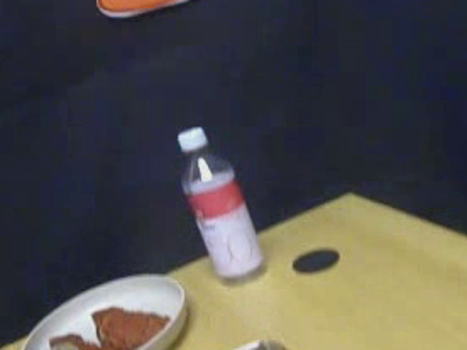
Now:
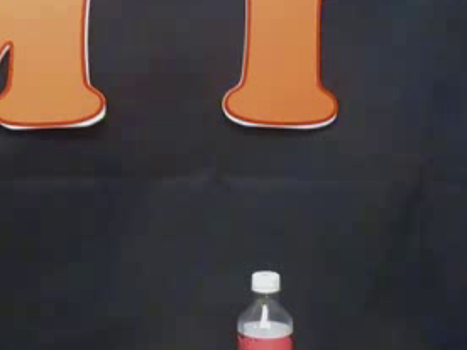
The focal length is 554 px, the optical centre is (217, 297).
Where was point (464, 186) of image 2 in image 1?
[355, 12]
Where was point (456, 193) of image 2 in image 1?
[349, 20]
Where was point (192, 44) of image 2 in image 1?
out of view
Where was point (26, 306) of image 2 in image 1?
out of view
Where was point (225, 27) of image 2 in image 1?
out of view
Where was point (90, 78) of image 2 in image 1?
out of view
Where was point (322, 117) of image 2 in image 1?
out of view
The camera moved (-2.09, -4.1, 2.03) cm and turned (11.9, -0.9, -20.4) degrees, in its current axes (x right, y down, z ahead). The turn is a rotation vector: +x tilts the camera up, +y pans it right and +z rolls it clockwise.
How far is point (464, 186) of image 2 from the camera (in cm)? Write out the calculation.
Same point in image 1: (355, 12)
Lens distortion: too large to triangulate
Estimated depth: about 71.9 cm
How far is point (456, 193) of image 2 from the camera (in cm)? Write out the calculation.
Same point in image 1: (349, 20)
Lens distortion: too large to triangulate
Estimated depth: about 72.2 cm
